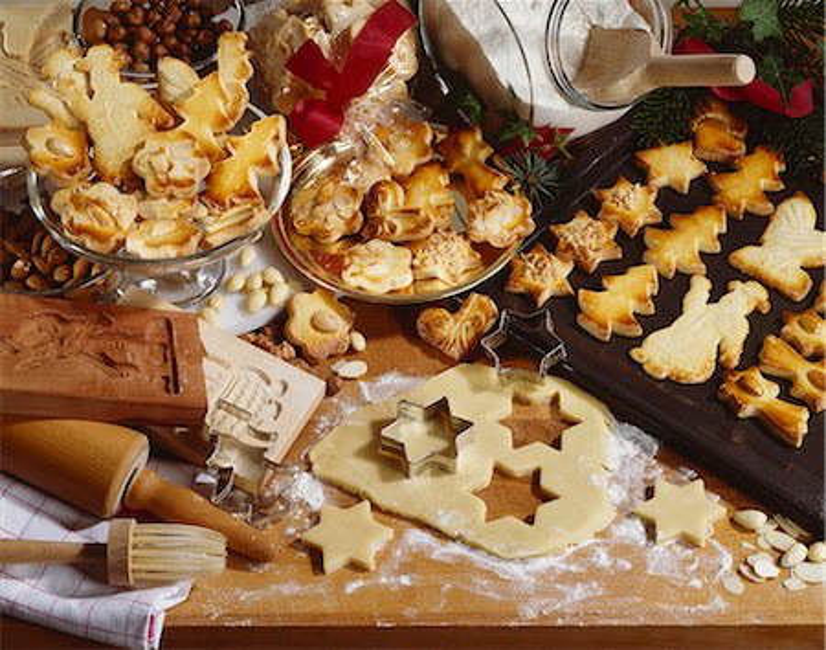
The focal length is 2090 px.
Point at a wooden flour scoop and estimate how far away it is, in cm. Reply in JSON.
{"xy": [650, 67], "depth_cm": 183.6}
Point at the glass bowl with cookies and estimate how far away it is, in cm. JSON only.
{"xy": [156, 168], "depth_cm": 173.3}
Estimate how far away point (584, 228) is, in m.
1.881
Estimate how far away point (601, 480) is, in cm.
173.7
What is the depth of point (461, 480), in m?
1.734
